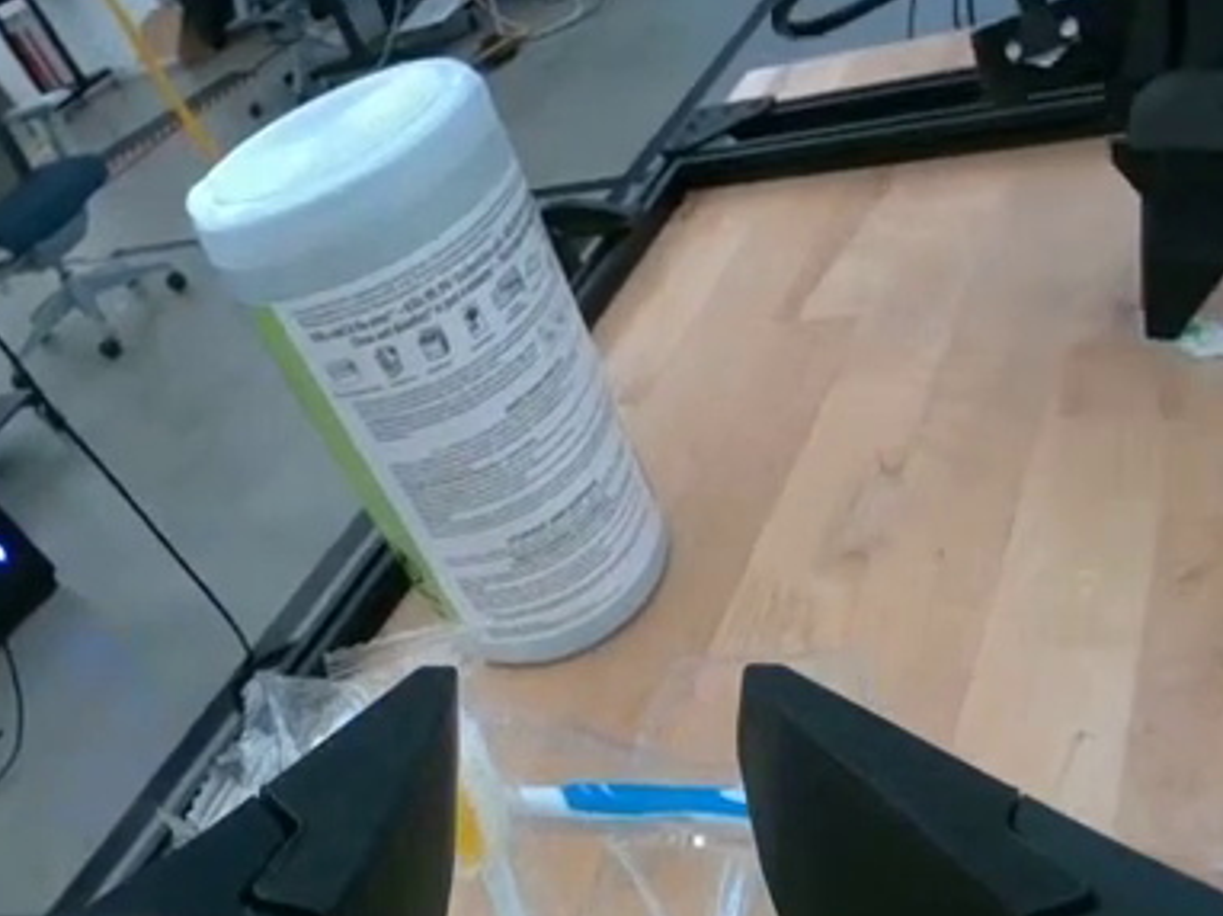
[request] Does the width of the white canister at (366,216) exceed 20 centimetres? (yes/no)
[reply] no
[request] left or right: which way must the white canister shift to be centred horizontally in the frame?
[reply] right
